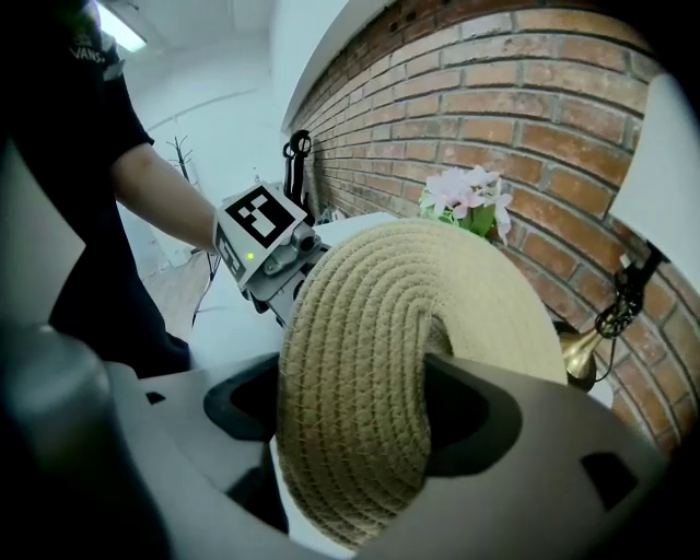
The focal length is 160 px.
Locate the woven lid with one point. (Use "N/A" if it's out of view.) [405, 350]
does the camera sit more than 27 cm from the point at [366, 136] Yes.
